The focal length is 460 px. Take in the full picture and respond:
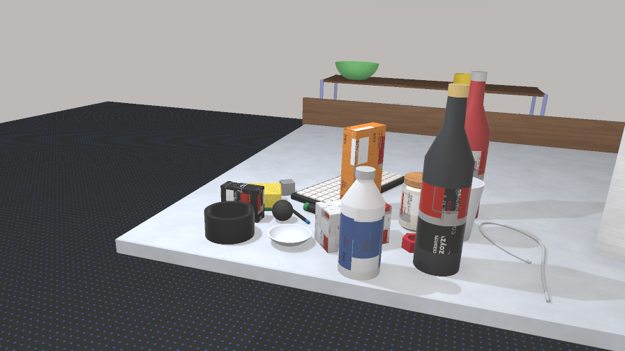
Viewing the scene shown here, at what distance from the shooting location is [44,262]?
2.165m

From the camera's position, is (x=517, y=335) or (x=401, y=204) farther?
(x=517, y=335)

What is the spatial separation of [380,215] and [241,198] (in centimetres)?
32.3

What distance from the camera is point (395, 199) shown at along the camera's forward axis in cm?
105.8

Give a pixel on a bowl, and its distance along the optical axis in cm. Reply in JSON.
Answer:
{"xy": [289, 234], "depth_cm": 85.6}

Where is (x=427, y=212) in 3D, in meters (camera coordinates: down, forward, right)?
(0.058, 0.717, 0.181)

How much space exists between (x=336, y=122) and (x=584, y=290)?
1.194 meters

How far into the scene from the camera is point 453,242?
718 millimetres

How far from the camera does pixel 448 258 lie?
726 millimetres

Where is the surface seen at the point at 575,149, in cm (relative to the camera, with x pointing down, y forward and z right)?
(-9.0, 156.7, 90.2)

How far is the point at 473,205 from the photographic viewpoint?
82.9cm

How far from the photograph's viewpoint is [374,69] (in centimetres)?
197.0

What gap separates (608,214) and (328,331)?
1.173 m

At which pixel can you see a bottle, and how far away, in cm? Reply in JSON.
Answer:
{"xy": [445, 191], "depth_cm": 69.2}

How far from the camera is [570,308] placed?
66.2 centimetres

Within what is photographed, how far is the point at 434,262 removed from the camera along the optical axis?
73.0 centimetres

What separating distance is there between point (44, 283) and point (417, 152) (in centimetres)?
168.8

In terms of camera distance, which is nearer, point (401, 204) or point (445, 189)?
point (445, 189)

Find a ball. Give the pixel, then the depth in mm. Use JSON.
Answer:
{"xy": [282, 210], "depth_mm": 900}

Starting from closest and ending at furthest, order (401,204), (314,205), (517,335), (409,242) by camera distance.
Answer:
(409,242), (401,204), (314,205), (517,335)
